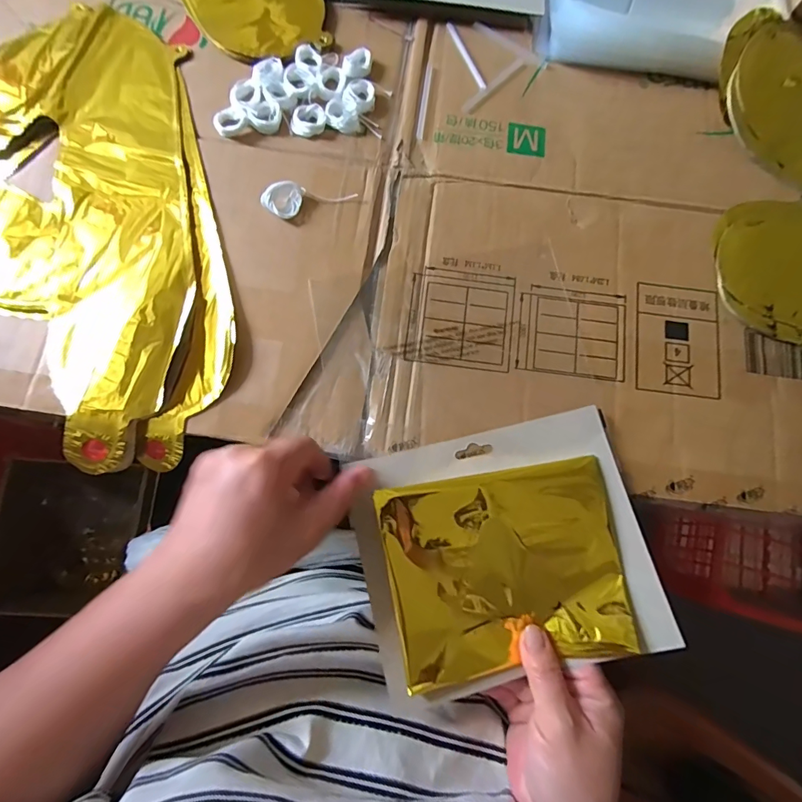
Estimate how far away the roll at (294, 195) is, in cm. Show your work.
Opposite edges: (269, 185), (351, 201)
Physical size ~ 6.8 cm
Size in pixels = sqrt((351 - 269)**2 + (201 - 185)**2) = 84 px
Focal length ~ 440 px
Depth = focal length * physical size / size in pixels = 440 * 6.8 / 84 = 35.6 cm
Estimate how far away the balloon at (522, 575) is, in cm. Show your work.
Opposite edges: (391, 602), (621, 561)
Physical size ~ 15.9 cm
Size in pixels = sqrt((621 - 391)**2 + (602 - 561)**2) = 234 px
Depth = focal length * physical size / size in pixels = 440 * 15.9 / 234 = 29.9 cm
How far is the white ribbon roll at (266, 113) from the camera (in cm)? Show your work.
Opposite edges: (264, 96), (264, 134)
Physical size ~ 3.3 cm
Size in pixels = 134 - 96 = 38 px
Depth = focal length * physical size / size in pixels = 440 * 3.3 / 38 = 38.2 cm
